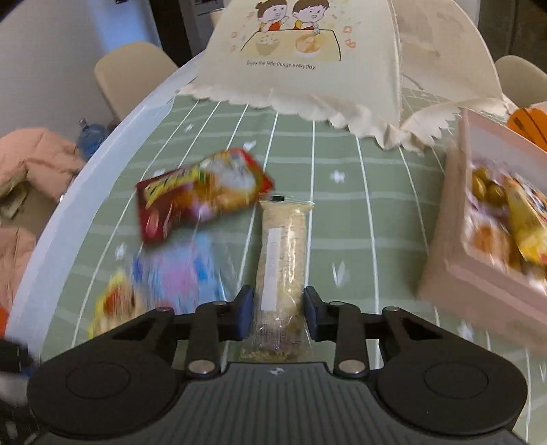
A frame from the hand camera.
How far does the point at (481,345) lie from the point of view of this shot? Use centimetres. Answer: Approx. 12.7 cm.
How far does the point at (262,352) lie from the point of view of this shot? Use centimetres. Answer: Approx. 11.6 cm.
How far does the point at (256,233) lie from the point of view of this shot? Use centimetres. Answer: Approx. 20.5 cm.
How far does the point at (466,202) lie from the point of view of this shot? Use centimetres. Answer: Approx. 12.2 cm.
How far does the point at (466,261) lie from the point of view of this shot? Use centimetres. Answer: Approx. 10.7 cm.
How far does the point at (120,257) lie from the point of view of this shot? Use centimetres. Answer: Approx. 20.3 cm.
